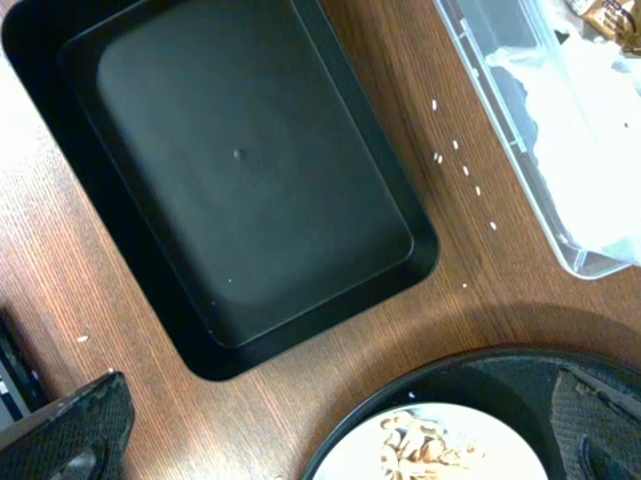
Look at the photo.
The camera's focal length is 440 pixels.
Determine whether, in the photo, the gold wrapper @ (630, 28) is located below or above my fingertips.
Above
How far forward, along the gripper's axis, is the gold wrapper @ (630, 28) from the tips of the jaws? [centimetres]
Approx. 25.5 centimetres
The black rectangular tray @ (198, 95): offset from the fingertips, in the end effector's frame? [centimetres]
Left by 10.5 centimetres, up by 3.1 centimetres and forward by 25.2 centimetres
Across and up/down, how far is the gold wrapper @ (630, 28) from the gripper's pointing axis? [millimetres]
Right by 194 millimetres and up by 74 millimetres
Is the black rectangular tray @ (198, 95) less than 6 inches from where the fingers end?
No
